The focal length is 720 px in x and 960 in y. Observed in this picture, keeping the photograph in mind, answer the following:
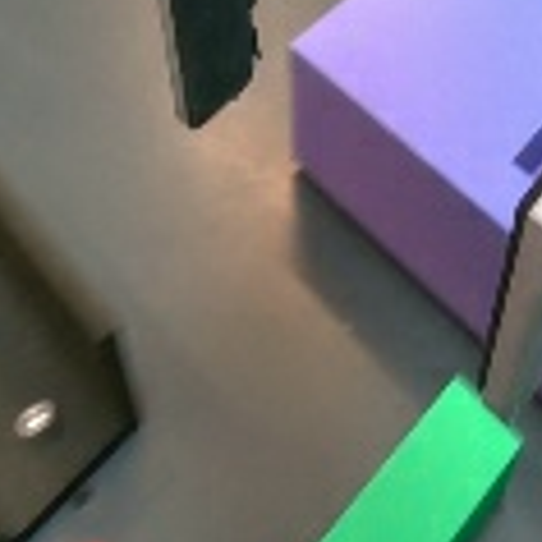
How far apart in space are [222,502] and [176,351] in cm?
5.7

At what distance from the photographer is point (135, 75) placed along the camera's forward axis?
0.390 m

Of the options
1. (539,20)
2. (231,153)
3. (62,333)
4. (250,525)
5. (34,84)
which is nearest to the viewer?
(250,525)

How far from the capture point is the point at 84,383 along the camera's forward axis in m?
0.288

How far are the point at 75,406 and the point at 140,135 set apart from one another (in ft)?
0.404

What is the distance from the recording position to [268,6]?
0.415m

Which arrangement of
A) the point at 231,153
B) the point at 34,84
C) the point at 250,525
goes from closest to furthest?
the point at 250,525 < the point at 231,153 < the point at 34,84

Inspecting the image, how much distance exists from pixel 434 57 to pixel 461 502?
145 mm

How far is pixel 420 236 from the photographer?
29.8 centimetres

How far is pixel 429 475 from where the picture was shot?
237 millimetres

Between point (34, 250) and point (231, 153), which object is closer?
point (34, 250)

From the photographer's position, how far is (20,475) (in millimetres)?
270

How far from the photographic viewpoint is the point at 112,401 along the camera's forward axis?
28.0 cm

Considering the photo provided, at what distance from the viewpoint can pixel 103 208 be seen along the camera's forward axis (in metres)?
0.343

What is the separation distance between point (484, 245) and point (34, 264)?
169 millimetres

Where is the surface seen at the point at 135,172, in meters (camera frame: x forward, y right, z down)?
(0.354, -0.065, -0.035)

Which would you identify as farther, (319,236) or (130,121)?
(130,121)

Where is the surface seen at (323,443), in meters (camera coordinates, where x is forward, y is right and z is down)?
(0.278, 0.021, 0.051)

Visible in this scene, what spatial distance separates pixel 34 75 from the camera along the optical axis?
0.392 meters

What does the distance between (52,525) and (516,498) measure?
0.175 meters

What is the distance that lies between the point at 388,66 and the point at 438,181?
0.049 meters

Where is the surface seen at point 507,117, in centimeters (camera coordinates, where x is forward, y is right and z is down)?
(28.5, 9.4, -4.6)

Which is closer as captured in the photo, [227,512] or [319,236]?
[227,512]
